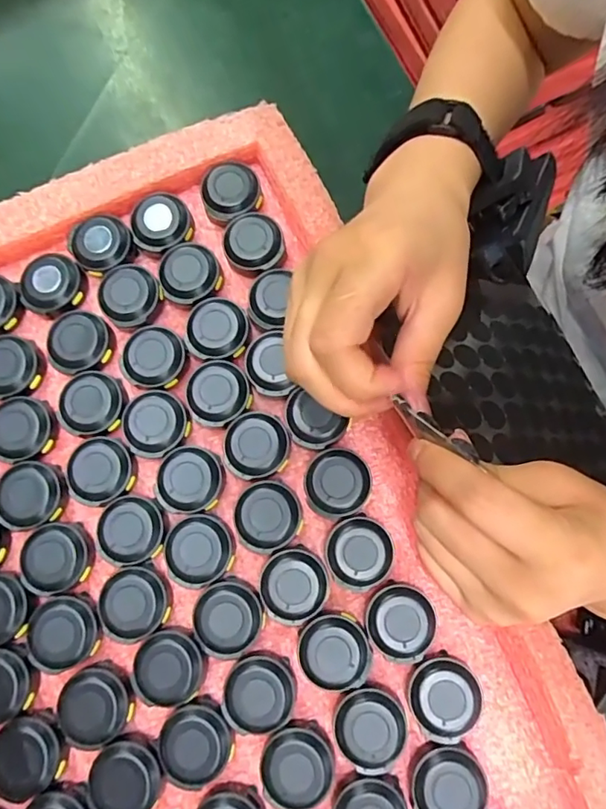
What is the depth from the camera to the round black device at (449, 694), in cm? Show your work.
Edges: (445, 655), (445, 744)
Real span across the line of sight ≈ 3.6 cm
Apparent span = 744 − 655 = 89 px
Focal length ≈ 530 px
Depth = focal length × real span / apparent span = 530 × 3.6 / 89 = 21.4 cm
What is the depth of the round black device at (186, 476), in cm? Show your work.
Edges: (156, 480), (224, 480)
Real span across the line of sight ≈ 3.0 cm
Apparent span = 224 − 156 = 68 px
Depth = focal length × real span / apparent span = 530 × 3.0 / 68 = 23.4 cm
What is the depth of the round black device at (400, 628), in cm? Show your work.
Edges: (400, 583), (400, 662)
Real span across the line of sight ≈ 3.3 cm
Apparent span = 662 − 583 = 79 px
Depth = focal length × real span / apparent span = 530 × 3.3 / 79 = 22.1 cm
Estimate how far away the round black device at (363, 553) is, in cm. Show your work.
Edges: (360, 516), (360, 591)
Real span across the line of sight ≈ 3.3 cm
Apparent span = 591 − 516 = 75 px
Depth = focal length × real span / apparent span = 530 × 3.3 / 75 = 23.3 cm
